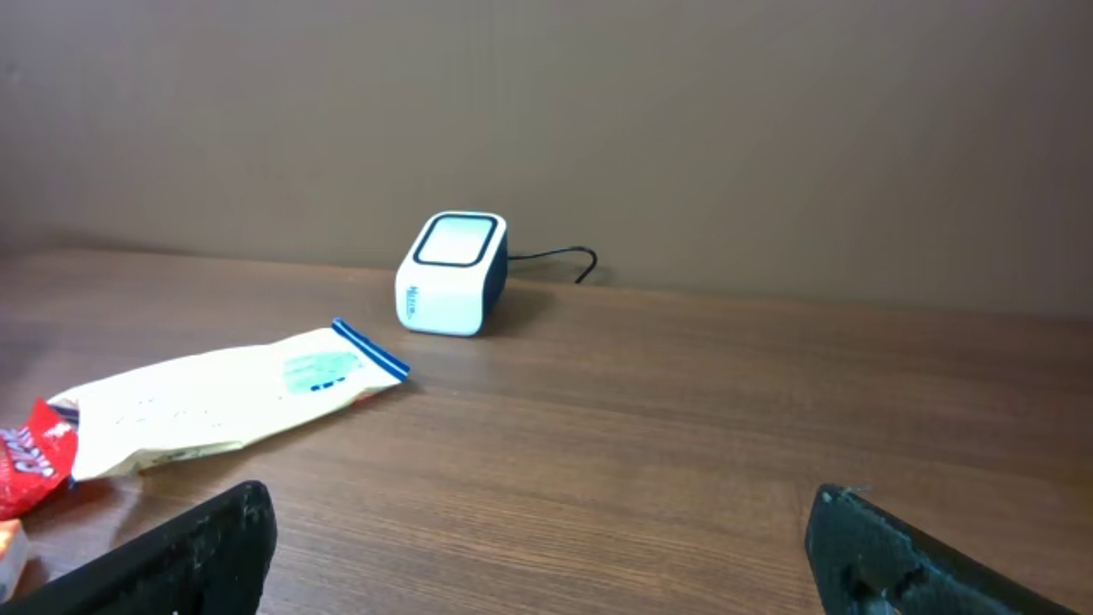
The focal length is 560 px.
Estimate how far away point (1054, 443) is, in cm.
37.4
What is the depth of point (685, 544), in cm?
30.8
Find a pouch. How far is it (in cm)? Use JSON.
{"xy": [224, 402], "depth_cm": 39.2}
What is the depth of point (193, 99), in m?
0.665
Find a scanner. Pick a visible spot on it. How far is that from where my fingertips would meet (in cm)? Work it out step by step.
Where the fingertips would meet: at (540, 508), depth ≈ 9.5 cm
Scanner: at (455, 272), depth ≈ 51.7 cm
Ahead = object depth - fingertip depth = 51.7 - 9.5 = 42.2 cm
Right of the fingertips ≈ -8.0 cm
Down from the fingertips ≈ -6.5 cm
Distance = √(ahead² + right² + down²) = √(42.2² + (-8.0)² + (-6.5)²) = 43.4 cm
